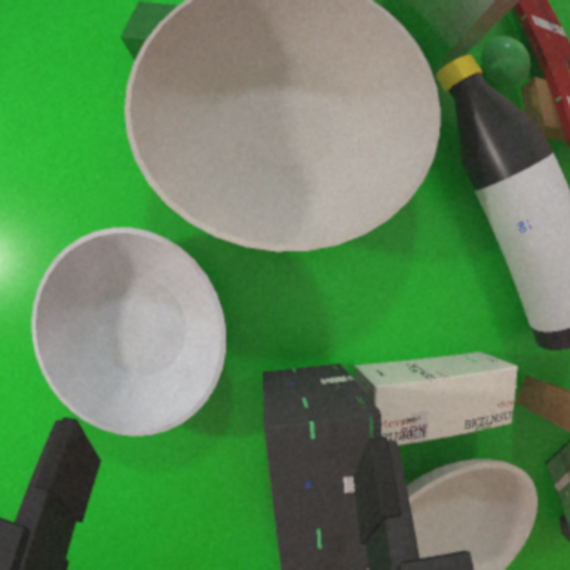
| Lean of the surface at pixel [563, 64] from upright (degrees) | 80 |
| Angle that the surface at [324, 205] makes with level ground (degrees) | 43 |
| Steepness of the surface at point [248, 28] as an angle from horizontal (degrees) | 51 |
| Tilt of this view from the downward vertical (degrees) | 4 |
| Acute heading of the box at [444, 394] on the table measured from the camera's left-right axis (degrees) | 2 |
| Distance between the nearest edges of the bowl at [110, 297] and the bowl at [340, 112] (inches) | 0.7 |
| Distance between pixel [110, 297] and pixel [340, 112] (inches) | 7.6 |
